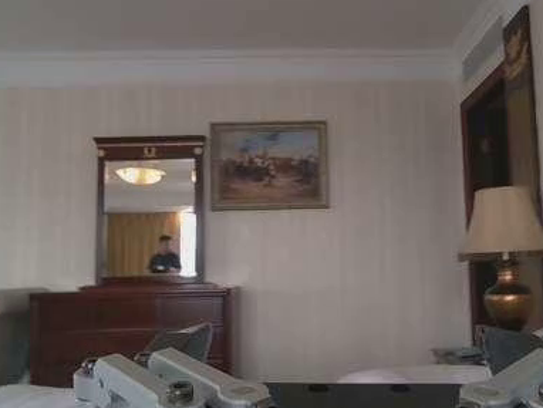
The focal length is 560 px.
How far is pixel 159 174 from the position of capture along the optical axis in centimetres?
379.7

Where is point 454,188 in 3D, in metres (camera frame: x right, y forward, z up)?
(1.258, 3.742, 0.107)

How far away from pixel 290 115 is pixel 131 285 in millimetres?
1544

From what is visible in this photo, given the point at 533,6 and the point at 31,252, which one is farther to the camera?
the point at 31,252

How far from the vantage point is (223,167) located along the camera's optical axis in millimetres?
3811

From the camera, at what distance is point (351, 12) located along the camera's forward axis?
3294mm

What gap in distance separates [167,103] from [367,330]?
6.715 ft

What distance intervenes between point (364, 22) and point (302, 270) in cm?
164.2

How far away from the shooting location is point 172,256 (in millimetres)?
3729

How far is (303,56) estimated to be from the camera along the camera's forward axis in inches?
152.85

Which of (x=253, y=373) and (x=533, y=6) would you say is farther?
(x=253, y=373)

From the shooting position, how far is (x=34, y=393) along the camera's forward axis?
1.698 meters

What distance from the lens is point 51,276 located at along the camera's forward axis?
3750 millimetres

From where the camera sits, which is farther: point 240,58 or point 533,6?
point 240,58

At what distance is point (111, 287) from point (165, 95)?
133.2cm

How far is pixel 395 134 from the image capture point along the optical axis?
12.485 feet

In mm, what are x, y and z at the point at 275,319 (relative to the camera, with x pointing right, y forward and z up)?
(29, 3667, -757)

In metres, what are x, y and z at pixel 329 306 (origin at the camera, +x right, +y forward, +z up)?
(0.385, 3.666, -0.678)

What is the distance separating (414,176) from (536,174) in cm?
122.1

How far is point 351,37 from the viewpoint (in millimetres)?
3652

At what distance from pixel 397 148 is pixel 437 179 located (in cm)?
34.8
